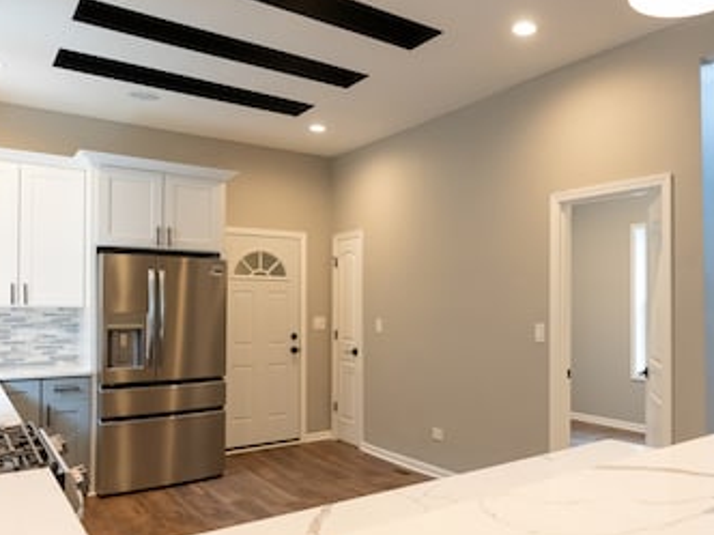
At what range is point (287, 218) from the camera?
6.32 m

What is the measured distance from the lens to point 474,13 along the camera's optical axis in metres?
3.43

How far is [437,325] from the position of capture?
5039mm

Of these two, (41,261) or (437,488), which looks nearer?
(437,488)

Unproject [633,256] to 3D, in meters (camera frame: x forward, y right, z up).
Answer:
(6.27, 2.87, 0.11)

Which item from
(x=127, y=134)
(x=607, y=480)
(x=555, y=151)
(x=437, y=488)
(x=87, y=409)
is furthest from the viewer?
(x=127, y=134)

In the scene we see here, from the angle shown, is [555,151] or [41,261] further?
[41,261]

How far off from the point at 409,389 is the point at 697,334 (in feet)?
8.74

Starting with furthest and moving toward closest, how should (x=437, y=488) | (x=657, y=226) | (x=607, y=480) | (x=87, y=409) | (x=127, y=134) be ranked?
(x=127, y=134) > (x=87, y=409) > (x=657, y=226) > (x=437, y=488) > (x=607, y=480)

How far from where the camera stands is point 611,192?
365cm

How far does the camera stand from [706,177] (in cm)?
316

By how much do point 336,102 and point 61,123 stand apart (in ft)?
7.13

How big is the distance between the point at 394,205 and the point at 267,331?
5.57ft

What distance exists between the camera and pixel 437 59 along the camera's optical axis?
13.3 ft

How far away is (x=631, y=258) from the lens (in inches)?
247

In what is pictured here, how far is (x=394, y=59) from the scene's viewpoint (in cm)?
409

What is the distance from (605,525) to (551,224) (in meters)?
3.50

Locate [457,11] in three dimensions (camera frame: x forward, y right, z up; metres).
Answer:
(3.43, 0.55, 1.35)

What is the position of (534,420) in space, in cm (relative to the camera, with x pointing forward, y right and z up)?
(407, 119, -102)

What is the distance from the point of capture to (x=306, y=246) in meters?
6.38

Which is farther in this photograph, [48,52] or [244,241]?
[244,241]

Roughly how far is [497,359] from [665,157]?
1.80 m

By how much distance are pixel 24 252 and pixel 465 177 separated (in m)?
3.19
